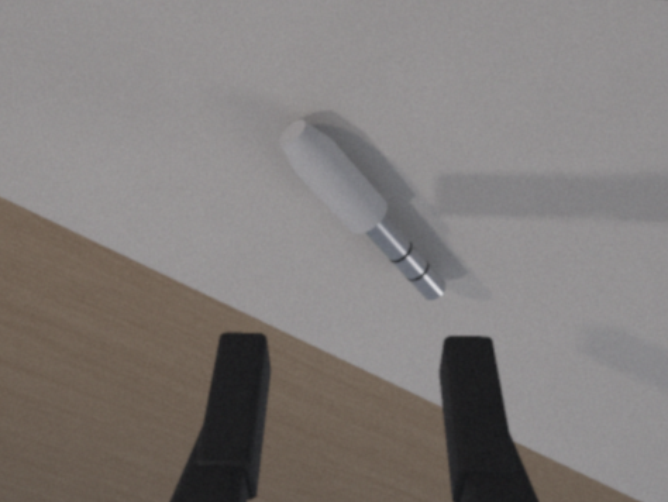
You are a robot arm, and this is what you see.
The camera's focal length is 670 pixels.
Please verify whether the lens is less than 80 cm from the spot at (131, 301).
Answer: No.
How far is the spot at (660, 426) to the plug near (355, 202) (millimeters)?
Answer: 136
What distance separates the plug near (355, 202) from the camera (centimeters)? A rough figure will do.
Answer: 14
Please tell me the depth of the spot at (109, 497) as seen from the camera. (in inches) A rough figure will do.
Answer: 76
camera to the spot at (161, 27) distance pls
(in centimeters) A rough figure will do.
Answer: 12
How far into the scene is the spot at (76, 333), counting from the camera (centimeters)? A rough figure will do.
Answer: 134
